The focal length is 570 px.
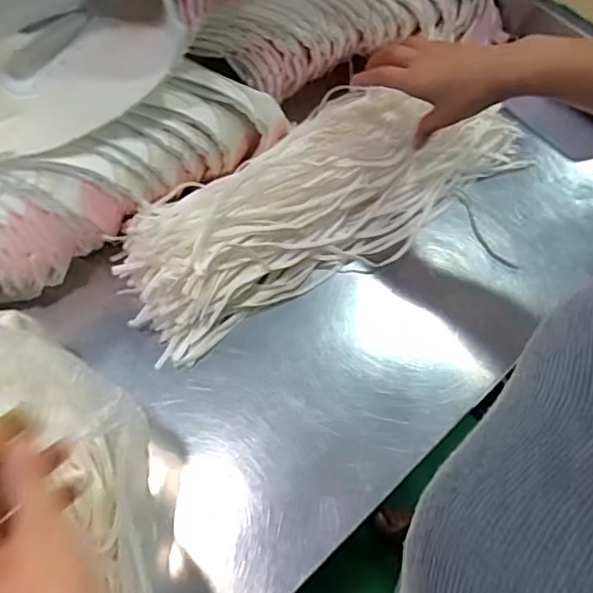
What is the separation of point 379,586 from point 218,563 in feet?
2.435

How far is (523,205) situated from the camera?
67.2 cm

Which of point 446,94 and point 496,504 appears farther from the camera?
point 446,94

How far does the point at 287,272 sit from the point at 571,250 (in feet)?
1.112

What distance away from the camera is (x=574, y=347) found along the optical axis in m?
0.252

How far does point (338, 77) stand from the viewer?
74.5cm

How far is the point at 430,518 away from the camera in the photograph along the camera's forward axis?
0.760ft

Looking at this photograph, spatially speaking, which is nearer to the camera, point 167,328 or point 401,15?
point 167,328

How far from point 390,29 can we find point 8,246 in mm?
480

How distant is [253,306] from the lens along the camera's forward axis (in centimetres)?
58.1

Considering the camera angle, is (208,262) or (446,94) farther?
(208,262)

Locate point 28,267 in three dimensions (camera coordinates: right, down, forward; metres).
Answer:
(-0.247, -0.027, 0.526)

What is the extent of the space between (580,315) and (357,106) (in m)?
0.427

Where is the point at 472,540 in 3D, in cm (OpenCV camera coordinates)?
(6.4, 8.8, 21.0)

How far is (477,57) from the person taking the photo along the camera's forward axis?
1.506ft

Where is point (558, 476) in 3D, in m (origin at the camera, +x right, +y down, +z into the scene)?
(0.094, 0.064, 0.206)

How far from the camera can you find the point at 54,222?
20.36 inches

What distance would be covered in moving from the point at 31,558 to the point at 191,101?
416 millimetres

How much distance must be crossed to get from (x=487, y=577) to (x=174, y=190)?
1.486 feet

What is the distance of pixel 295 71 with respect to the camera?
0.653 m

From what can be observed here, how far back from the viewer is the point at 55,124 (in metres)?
0.483

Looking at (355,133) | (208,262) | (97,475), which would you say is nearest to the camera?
(97,475)

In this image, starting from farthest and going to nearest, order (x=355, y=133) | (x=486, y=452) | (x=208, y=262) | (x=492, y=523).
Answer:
(x=355, y=133) → (x=208, y=262) → (x=486, y=452) → (x=492, y=523)
